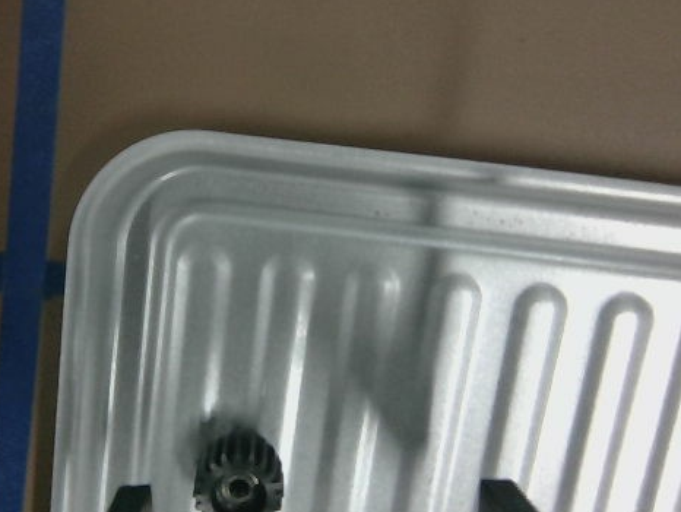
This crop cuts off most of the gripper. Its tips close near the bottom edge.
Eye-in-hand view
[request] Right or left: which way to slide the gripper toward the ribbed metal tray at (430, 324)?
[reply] right
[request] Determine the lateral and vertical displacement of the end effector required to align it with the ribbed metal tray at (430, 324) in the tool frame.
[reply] 29 mm to the right / 43 mm up
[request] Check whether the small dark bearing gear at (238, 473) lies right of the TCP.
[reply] no
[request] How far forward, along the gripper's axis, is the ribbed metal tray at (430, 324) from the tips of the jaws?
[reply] 9 mm
